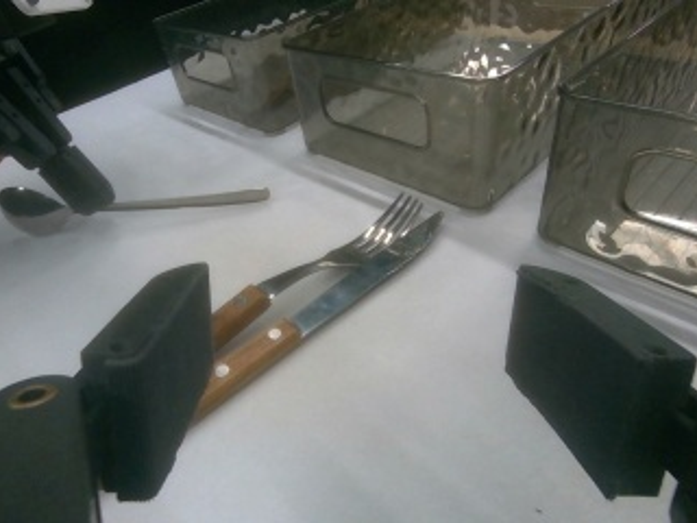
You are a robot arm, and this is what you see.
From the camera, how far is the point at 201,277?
Approx. 9.0 centimeters

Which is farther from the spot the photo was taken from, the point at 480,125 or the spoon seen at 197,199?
The spoon seen at 197,199

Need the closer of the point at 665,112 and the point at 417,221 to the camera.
The point at 665,112

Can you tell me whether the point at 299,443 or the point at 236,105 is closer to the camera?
The point at 299,443

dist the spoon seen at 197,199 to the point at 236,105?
Approx. 11.1 centimeters

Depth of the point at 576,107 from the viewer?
Approx. 19.6 centimeters

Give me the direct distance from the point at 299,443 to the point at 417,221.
Approx. 14.3 centimeters

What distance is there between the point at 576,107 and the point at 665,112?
Approx. 3.1 centimeters

